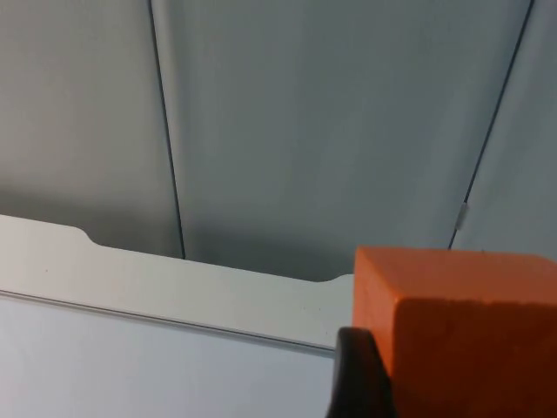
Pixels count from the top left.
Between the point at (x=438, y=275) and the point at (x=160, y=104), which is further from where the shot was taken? The point at (x=160, y=104)
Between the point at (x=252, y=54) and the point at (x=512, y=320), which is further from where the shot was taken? The point at (x=252, y=54)
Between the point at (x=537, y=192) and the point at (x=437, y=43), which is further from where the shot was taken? The point at (x=537, y=192)
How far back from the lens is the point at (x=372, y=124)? 0.63 metres
